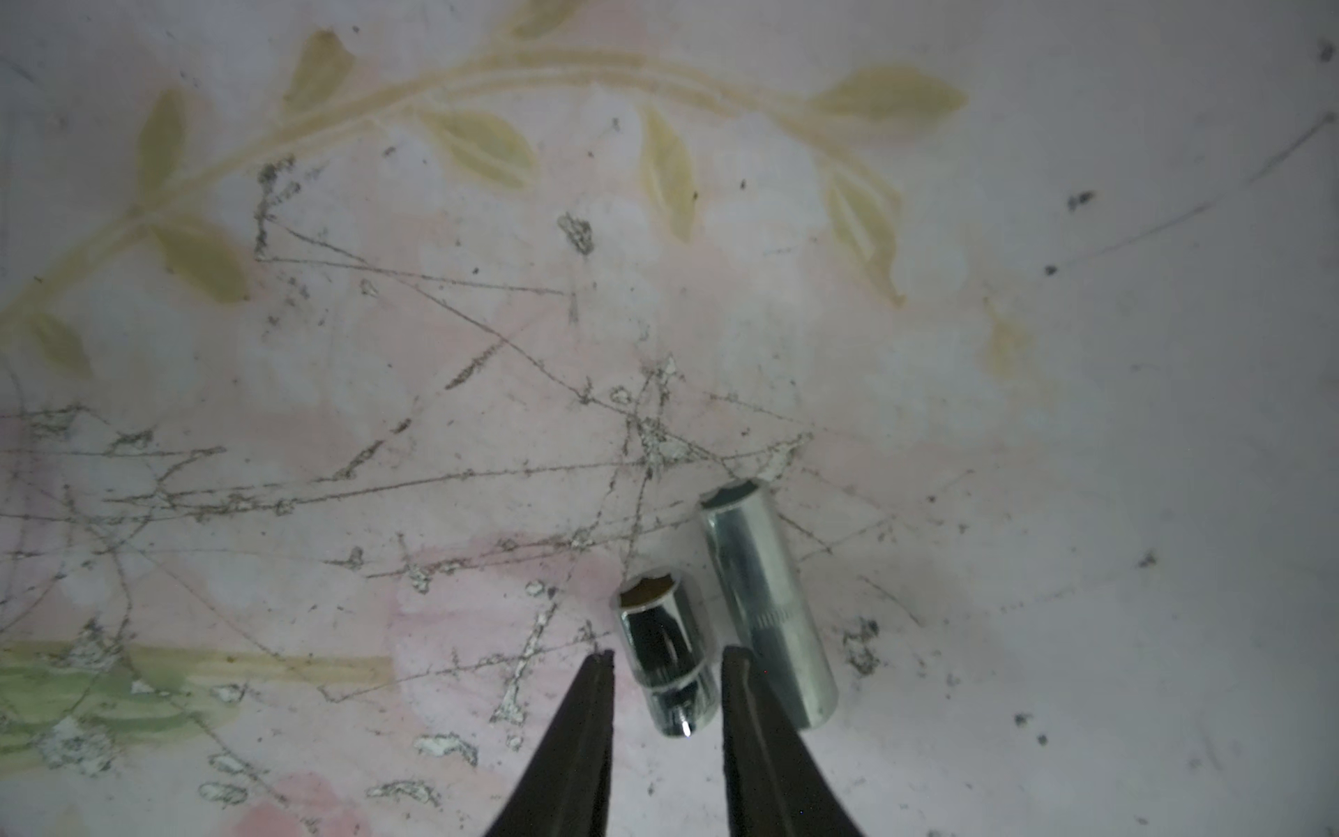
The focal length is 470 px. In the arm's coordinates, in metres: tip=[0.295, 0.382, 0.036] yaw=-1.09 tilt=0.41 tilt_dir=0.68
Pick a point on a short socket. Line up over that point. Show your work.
Short socket: at (663, 653)
Where the gripper would land: (667, 663)
Offset right in the image ~ 0.000 m
Offset up in the image ~ 0.002 m
Image right, in the arm's axes = (cos(yaw), sin(yaw)) = (cos(-1.09), sin(-1.09)) = (0.462, -0.887)
Image up, in the arm's axes = (-sin(yaw), cos(yaw)) = (0.887, 0.462)
Move = offset right * image right + offset up * image up = 0.000 * (0.462, -0.887) + 0.002 * (0.887, 0.462) = (0.002, 0.001) m
Goal = tip + move = (0.295, 0.382) + (0.002, 0.001) = (0.297, 0.383) m
Length of the move = sqrt(0.002**2 + 0.001**2) = 0.002 m
Lined up before the move (within 0.02 m)? 0.002 < 0.02, so yes
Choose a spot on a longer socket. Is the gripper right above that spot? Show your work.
Longer socket: at (768, 609)
Where the gripper would land: (667, 663)
Offset right in the image ~ 0.021 m
Offset up in the image ~ 0.013 m
Image right, in the arm's axes = (cos(yaw), sin(yaw)) = (cos(-1.09), sin(-1.09)) = (0.462, -0.887)
Image up, in the arm's axes = (-sin(yaw), cos(yaw)) = (0.887, 0.462)
Move = offset right * image right + offset up * image up = 0.021 * (0.462, -0.887) + 0.013 * (0.887, 0.462) = (0.021, -0.013) m
Goal = tip + move = (0.295, 0.382) + (0.021, -0.013) = (0.316, 0.369) m
Length of the move = sqrt(0.021**2 + (-0.013)**2) = 0.025 m
Lined up (within 0.02 m)? 0.025 >= 0.02, so no
